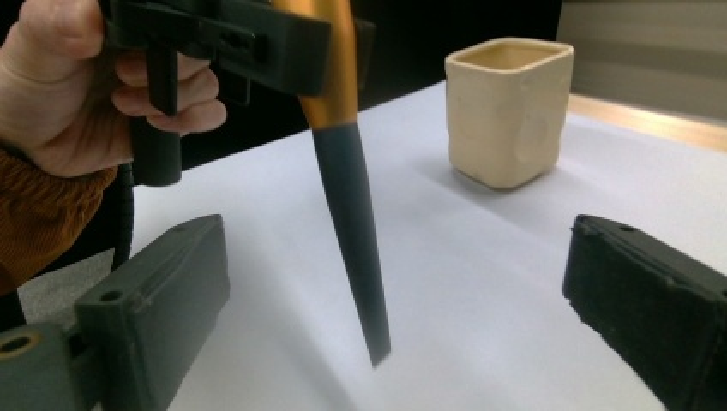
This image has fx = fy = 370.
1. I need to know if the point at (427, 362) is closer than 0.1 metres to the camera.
No
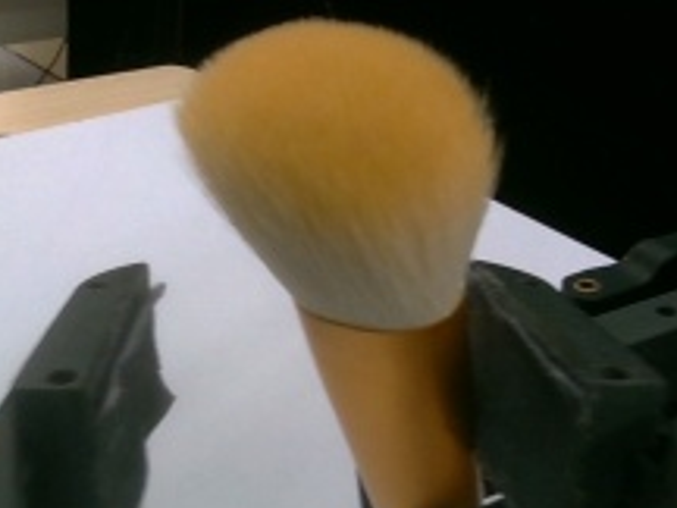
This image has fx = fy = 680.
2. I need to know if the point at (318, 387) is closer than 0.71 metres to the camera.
Yes
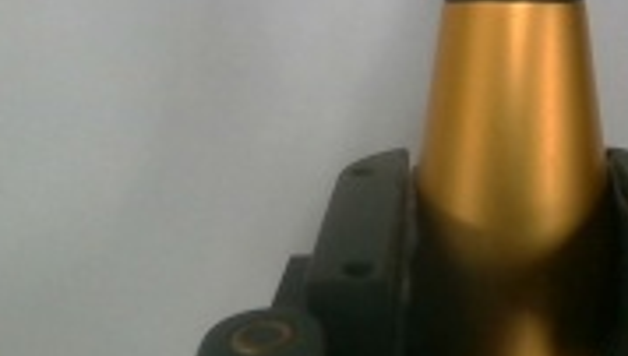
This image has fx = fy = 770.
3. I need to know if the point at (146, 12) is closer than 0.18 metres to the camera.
Yes
